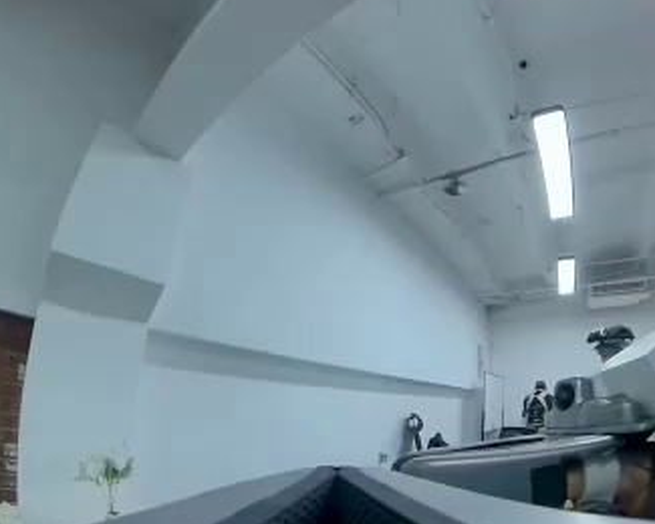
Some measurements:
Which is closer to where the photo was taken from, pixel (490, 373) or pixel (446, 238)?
pixel (446, 238)
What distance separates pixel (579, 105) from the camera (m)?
1.83
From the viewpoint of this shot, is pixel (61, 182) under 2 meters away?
yes
